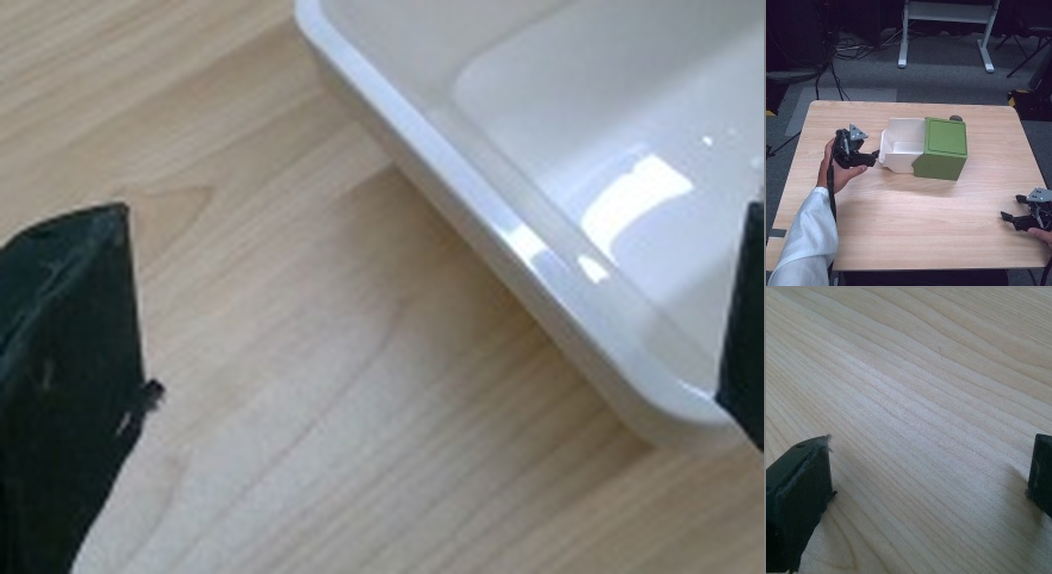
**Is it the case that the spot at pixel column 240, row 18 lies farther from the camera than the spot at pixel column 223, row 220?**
yes

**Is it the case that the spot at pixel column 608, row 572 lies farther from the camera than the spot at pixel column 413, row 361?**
no

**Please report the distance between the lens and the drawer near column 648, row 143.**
23.4 cm

